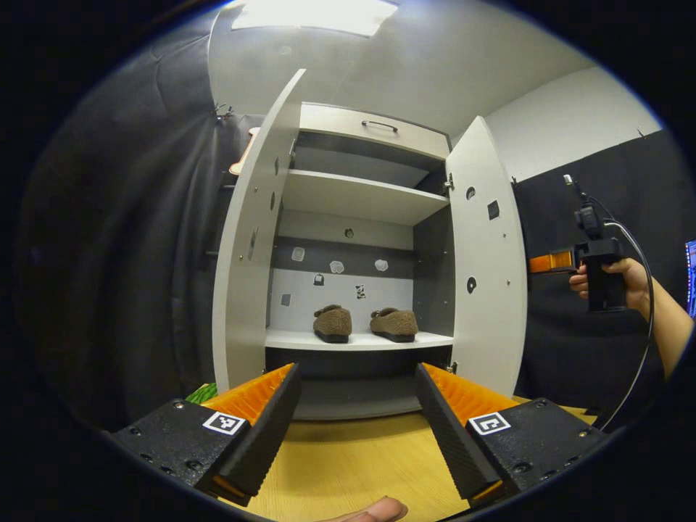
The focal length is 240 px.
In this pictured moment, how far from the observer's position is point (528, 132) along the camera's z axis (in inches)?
42.80

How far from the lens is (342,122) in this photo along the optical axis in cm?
59.1

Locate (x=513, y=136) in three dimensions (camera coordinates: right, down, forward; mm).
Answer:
(1317, -1160, 1250)

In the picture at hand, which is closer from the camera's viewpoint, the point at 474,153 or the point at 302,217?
the point at 474,153

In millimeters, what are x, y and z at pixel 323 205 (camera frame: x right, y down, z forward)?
(-81, -208, 745)

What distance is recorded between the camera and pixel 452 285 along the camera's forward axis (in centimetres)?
57.9

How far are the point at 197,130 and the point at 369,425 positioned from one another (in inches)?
53.48

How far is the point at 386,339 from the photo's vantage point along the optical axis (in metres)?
0.561

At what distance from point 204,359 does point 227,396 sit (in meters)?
0.855

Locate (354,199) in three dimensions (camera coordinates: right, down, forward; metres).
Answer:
(0.018, -0.215, 0.684)

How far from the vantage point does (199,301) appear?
0.730 m

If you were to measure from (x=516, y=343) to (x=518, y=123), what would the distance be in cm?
198.7

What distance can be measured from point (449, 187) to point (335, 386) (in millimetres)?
780

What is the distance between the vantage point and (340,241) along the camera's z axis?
2.649 ft

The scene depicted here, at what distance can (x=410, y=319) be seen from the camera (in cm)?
51.6

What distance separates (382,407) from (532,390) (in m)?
1.017

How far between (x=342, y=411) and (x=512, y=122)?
2350 millimetres

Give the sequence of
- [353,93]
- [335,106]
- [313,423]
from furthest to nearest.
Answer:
[353,93] > [335,106] > [313,423]

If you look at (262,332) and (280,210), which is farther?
(280,210)

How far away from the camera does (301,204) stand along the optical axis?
2.442ft

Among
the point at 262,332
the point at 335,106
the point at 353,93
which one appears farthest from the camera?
the point at 353,93

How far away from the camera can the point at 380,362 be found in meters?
0.775

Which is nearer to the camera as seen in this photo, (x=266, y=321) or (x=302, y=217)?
(x=266, y=321)
